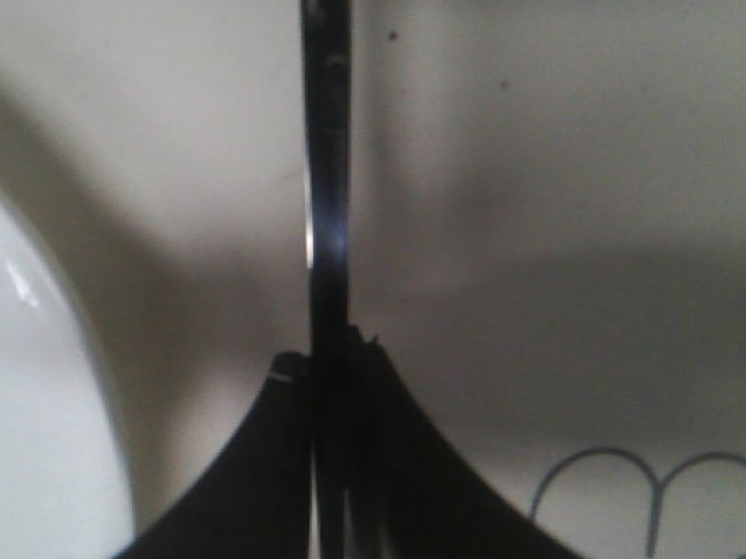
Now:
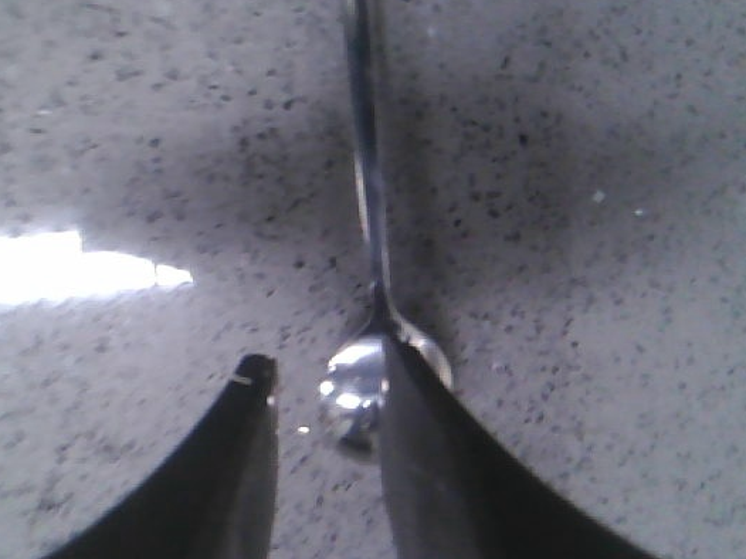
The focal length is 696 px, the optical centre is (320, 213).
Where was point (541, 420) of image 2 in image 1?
out of view
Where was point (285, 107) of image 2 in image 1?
out of view
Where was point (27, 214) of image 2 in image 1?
out of view
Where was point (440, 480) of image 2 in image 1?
on the gripper
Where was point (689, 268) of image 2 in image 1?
out of view
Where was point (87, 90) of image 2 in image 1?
out of view
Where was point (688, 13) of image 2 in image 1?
out of view
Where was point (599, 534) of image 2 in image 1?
on the gripper
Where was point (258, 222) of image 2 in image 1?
out of view
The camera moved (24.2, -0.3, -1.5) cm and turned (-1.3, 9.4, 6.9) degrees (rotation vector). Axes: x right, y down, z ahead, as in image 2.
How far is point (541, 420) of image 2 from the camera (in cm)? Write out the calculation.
Same point in image 1: out of view, so can't triangulate
Depth by eye: about 19.9 cm
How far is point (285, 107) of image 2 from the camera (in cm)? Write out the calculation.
Same point in image 1: out of view, so can't triangulate
Depth by eye: about 17.4 cm
